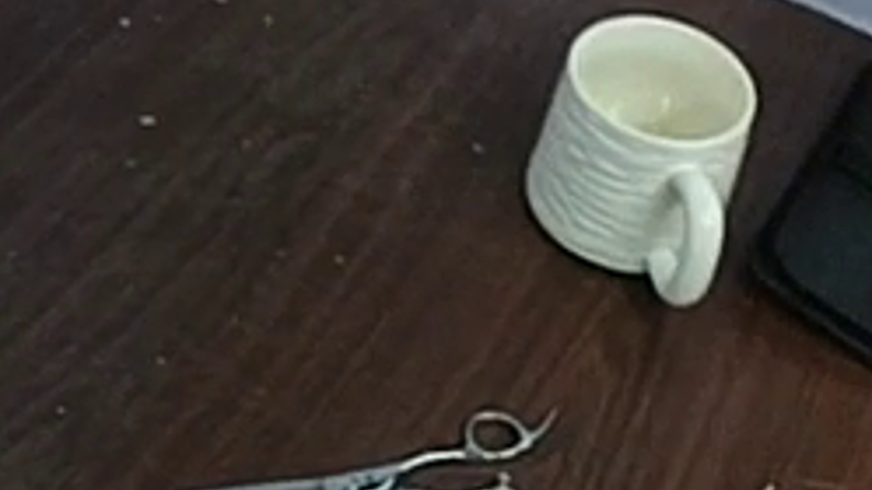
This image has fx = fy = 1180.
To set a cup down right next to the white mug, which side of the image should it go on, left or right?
right
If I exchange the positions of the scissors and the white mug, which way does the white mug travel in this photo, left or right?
left
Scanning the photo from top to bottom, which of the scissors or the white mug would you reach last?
the scissors
